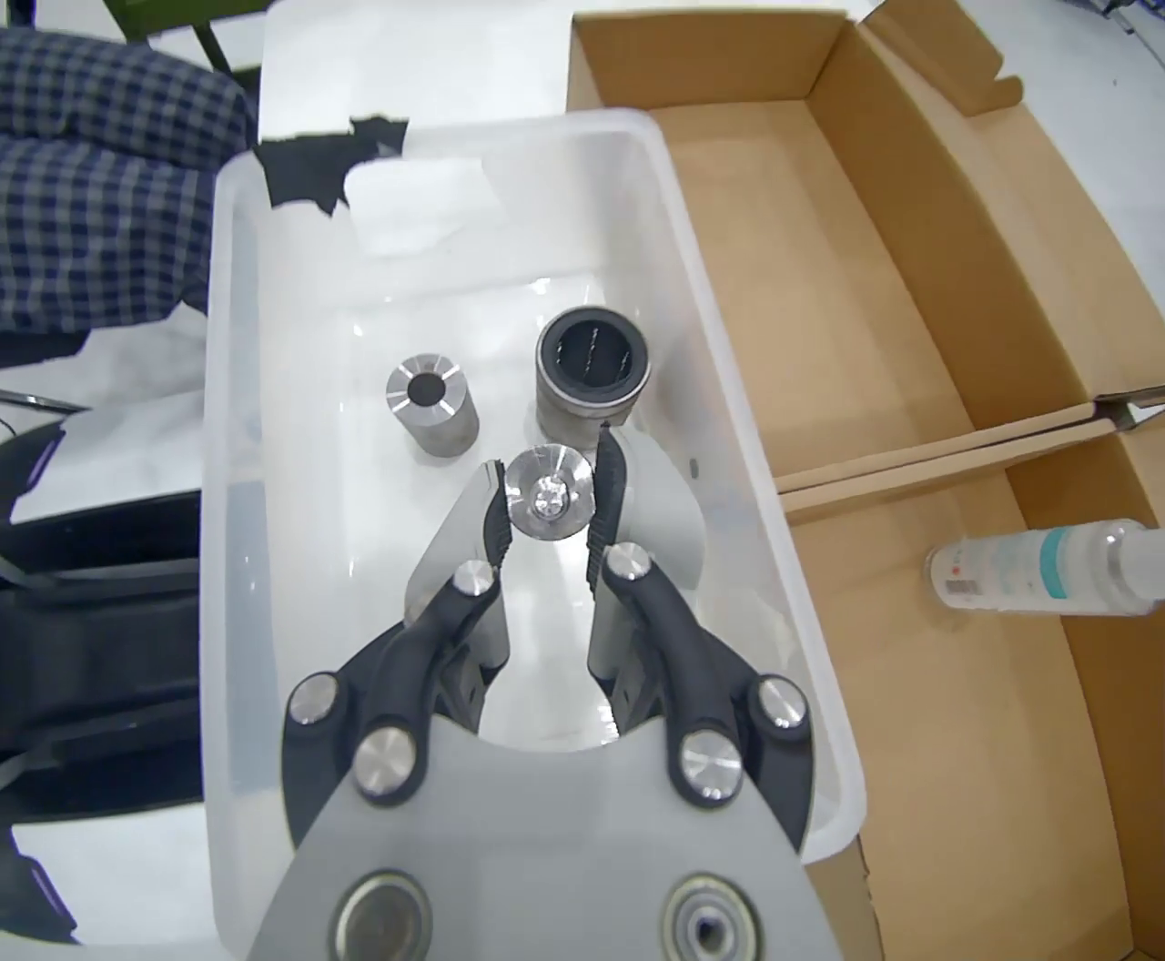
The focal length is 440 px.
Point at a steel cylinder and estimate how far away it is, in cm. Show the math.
Pixel: (433, 409)
Opposite edges: (406, 428), (466, 380)
Size in the image = sqrt((466 - 406)**2 + (428 - 380)**2) = 77 px
Real size ~ 3.5 cm
Distance = focal length * real size / size in the image = 440 * 3.5 / 77 = 20.0 cm
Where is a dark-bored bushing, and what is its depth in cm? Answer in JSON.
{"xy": [590, 365], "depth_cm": 21.6}
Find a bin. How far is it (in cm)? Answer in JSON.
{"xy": [218, 511], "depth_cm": 14.1}
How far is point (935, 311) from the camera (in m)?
0.277
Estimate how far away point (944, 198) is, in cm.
25.6
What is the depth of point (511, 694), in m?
0.218
